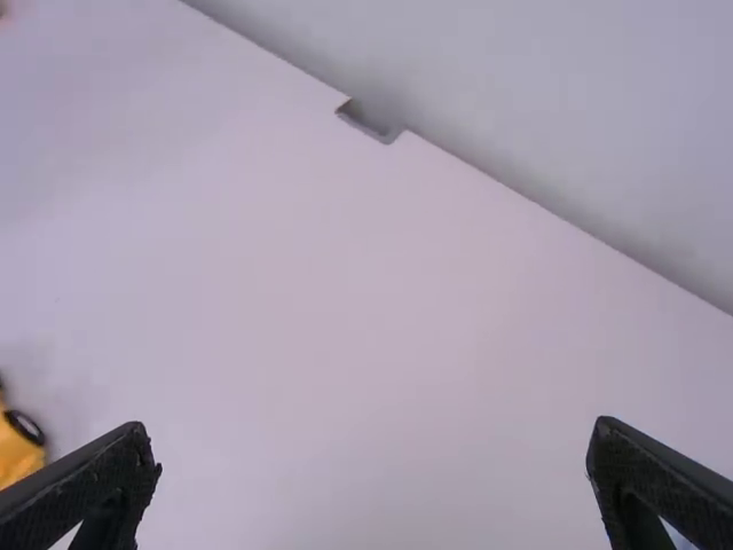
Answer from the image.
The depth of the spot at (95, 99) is 402 mm.
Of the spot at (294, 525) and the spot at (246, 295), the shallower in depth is the spot at (294, 525).
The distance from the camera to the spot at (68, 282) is 309 mm.
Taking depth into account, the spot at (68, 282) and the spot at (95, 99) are 193 mm apart.
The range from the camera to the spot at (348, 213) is 366 mm.
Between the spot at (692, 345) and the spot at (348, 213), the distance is 283 mm.
